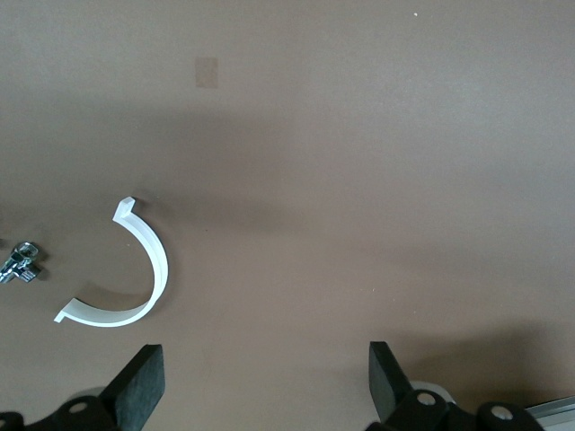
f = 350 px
- How far must the arm move sideways so the gripper is aligned with the curved white plastic strip at x=161, y=269?
- 14.8 cm to the left
- Tool tip moves 50 cm along its heading. Still short of the small metal fitting at x=18, y=260 afterwards? Return a boolean.
- False
- Does the small metal fitting at x=18, y=260 lie on the left-hand or right-hand side of the gripper?
- Left
- how far forward must the claw go to be level with the curved white plastic strip at x=161, y=269
- Approximately 26.0 cm
